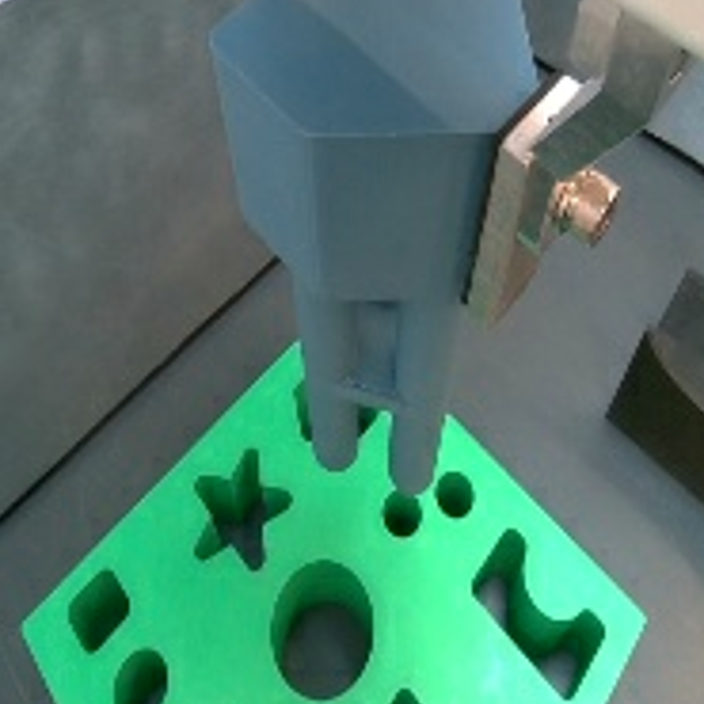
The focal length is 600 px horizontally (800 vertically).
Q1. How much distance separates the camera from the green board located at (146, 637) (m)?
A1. The depth is 0.304 meters.

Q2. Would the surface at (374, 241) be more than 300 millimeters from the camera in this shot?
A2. no

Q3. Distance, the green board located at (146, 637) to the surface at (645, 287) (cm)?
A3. Somewhere around 40.0 centimeters.

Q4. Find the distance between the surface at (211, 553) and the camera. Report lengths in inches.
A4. About 13.6 inches from the camera.

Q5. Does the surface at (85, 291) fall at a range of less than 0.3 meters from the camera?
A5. no

